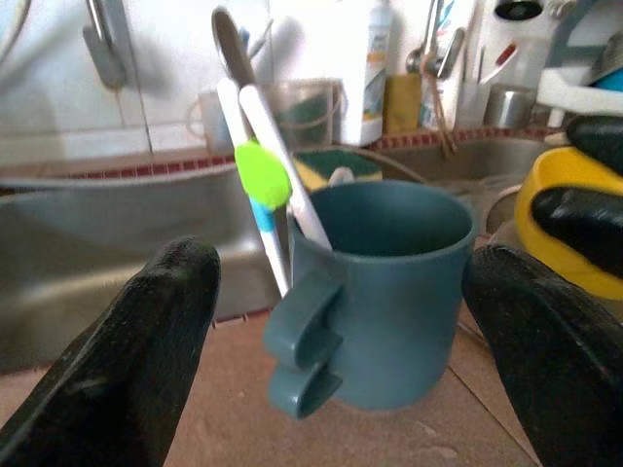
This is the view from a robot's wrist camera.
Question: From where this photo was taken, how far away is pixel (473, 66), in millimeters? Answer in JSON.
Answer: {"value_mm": 693}

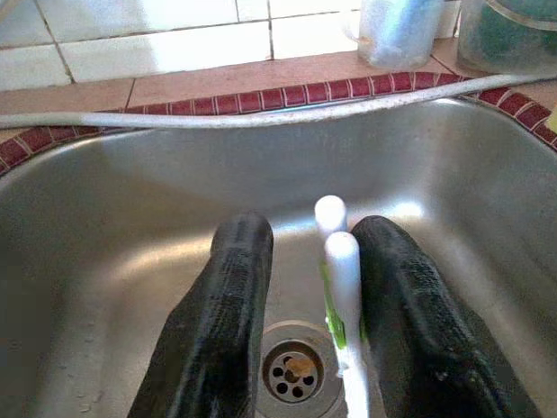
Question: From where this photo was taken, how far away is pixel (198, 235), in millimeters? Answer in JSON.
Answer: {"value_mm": 368}

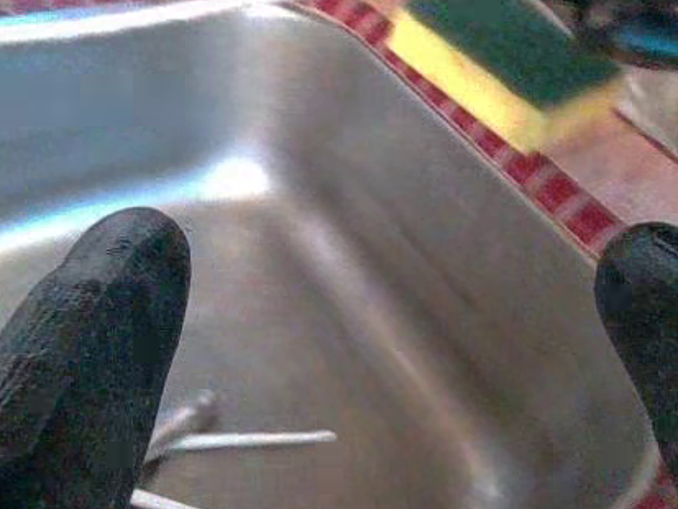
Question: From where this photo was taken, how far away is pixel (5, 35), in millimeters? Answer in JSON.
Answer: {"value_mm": 298}

